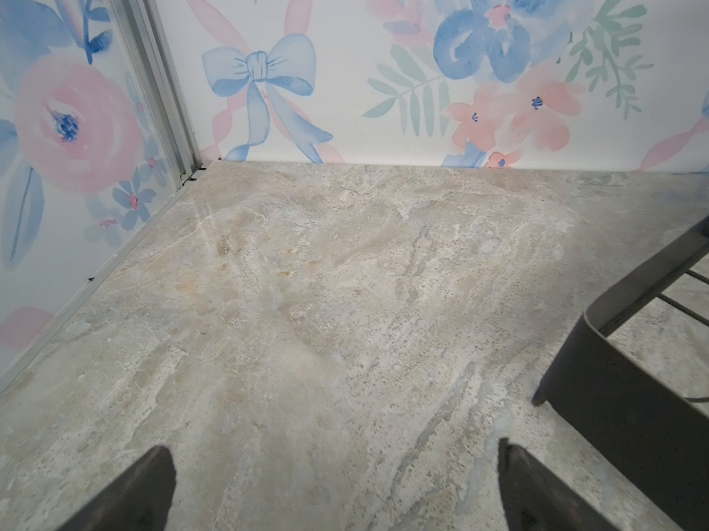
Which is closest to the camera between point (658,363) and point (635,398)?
point (635,398)

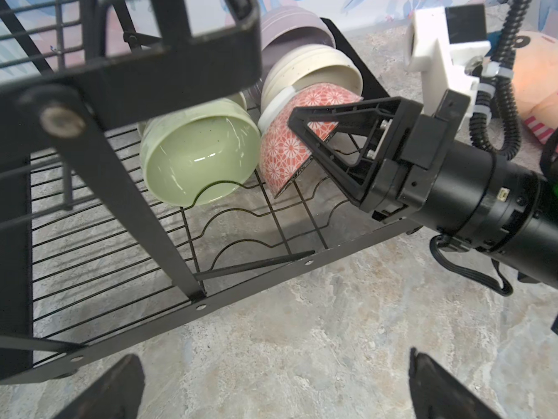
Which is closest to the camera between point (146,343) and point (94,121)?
point (94,121)

